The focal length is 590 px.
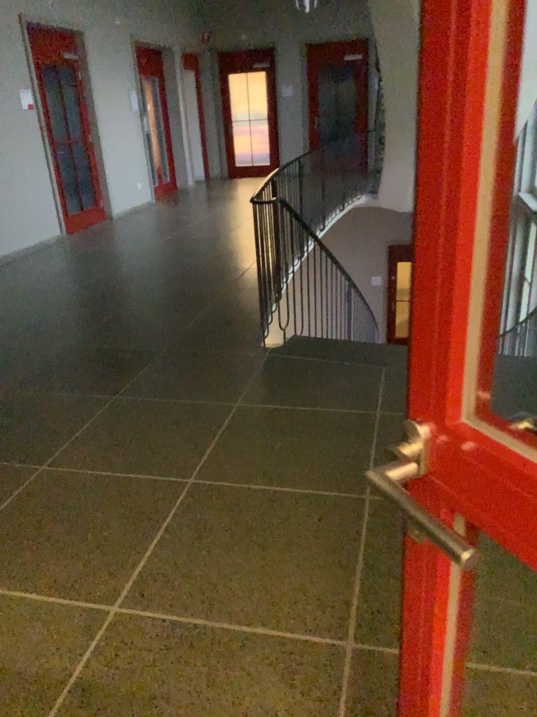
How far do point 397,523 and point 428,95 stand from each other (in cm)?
176

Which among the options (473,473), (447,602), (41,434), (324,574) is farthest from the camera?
(41,434)

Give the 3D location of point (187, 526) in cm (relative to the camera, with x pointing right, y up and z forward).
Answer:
(-29, -64, 216)

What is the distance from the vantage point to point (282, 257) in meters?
3.60

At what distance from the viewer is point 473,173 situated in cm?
50

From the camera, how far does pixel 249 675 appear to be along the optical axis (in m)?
1.57

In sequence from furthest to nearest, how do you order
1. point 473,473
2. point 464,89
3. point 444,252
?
point 473,473
point 444,252
point 464,89

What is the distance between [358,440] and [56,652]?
1478 millimetres

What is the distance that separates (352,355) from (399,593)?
2.16 meters

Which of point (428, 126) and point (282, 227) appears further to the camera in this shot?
point (282, 227)

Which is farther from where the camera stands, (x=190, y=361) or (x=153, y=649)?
(x=190, y=361)

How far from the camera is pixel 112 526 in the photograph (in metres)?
2.18

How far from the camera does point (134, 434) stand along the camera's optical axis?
111 inches

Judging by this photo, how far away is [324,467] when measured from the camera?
2457 millimetres

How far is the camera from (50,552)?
2076 mm

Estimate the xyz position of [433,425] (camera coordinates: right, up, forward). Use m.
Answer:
(0.17, -0.08, 0.61)

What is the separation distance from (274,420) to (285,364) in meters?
0.66

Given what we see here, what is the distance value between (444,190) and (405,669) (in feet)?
2.07

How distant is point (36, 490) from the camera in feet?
7.97

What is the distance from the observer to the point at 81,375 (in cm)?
348

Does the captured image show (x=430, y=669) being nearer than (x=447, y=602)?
No

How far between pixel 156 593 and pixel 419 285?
1.59m

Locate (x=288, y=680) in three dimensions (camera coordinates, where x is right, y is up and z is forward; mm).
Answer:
(55, -868, 1556)
